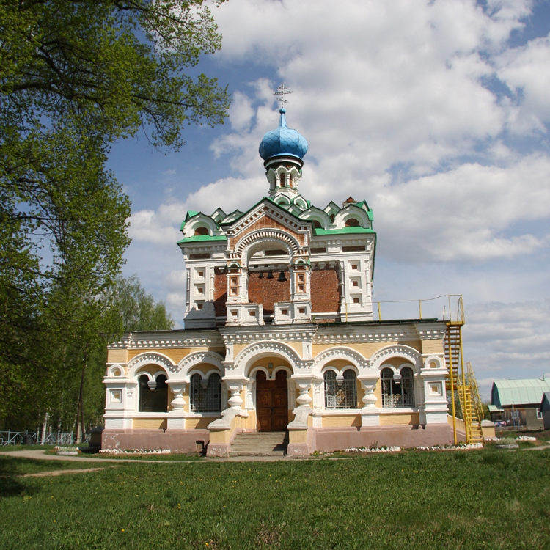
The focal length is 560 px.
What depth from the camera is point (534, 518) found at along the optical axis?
22.5 ft

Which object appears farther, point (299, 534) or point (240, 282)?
point (240, 282)

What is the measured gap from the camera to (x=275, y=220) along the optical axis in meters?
20.9

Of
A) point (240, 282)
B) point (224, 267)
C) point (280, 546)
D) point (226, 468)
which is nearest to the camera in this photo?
point (280, 546)

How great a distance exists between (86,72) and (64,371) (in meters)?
5.46

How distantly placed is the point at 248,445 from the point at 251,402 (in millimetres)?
2290

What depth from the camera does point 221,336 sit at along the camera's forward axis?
64.2 feet

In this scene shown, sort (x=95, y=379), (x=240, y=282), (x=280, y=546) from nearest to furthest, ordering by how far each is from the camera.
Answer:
(x=280, y=546)
(x=240, y=282)
(x=95, y=379)

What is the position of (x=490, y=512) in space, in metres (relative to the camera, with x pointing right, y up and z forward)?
(2.76, -3.05, 7.20)

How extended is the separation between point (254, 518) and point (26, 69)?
8.44m

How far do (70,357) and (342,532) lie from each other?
742cm

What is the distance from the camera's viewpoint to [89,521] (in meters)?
7.25

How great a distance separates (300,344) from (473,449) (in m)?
6.18

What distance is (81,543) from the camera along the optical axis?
6184mm

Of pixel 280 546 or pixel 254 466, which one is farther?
pixel 254 466

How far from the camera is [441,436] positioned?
18.1 metres

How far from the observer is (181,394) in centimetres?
2000

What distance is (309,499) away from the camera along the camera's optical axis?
27.4 feet

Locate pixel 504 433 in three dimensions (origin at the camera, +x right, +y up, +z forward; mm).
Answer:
(14035, -9648, 34250)

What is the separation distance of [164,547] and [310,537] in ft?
5.18

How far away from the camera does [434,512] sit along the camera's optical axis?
7.28 metres

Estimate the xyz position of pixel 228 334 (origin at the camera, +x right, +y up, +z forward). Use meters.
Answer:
(-1.58, -2.02, 19.00)

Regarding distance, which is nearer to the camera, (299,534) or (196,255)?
(299,534)
